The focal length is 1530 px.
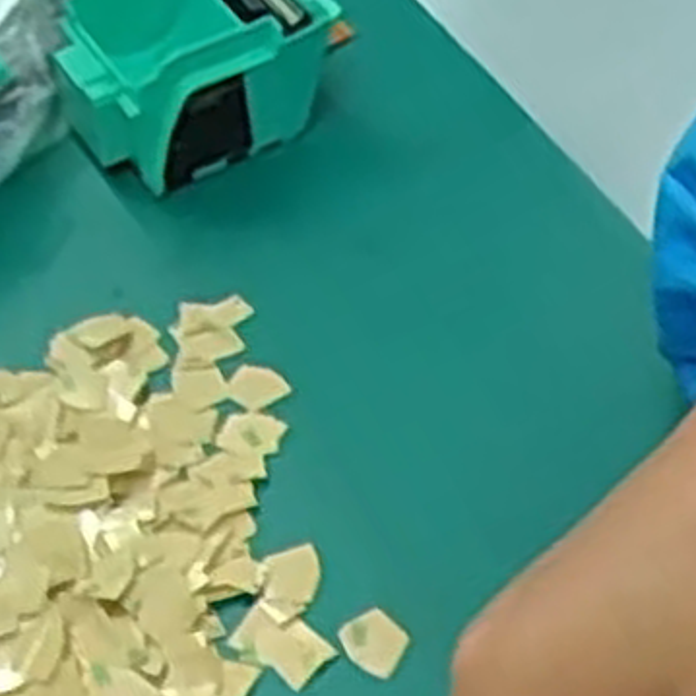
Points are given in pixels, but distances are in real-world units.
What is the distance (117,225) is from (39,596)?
0.140 metres

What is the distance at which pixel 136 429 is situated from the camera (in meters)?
0.413

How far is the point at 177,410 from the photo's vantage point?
0.419m

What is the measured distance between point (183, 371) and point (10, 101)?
0.387ft

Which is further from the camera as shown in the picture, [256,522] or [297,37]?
[297,37]

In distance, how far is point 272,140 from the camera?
19.00 inches

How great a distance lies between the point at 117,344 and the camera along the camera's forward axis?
1.428ft

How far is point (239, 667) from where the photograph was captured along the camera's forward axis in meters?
0.365

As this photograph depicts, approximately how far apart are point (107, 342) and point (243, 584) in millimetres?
93

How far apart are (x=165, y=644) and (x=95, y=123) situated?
0.579 ft

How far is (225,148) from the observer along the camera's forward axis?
47.7 centimetres

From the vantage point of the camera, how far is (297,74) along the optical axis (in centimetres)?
47.7

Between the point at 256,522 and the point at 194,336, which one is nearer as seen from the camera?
the point at 256,522

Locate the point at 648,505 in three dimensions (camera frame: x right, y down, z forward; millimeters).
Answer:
(55, 29, 281)

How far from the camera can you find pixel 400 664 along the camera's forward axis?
0.363 m

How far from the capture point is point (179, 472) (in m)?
0.406

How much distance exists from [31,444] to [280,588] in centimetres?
8.2

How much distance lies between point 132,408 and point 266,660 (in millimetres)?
88

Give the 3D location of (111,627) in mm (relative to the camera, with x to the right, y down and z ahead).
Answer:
(-57, 68, 366)

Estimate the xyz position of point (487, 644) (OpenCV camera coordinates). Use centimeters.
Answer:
(2.6, 5.4, 27.9)
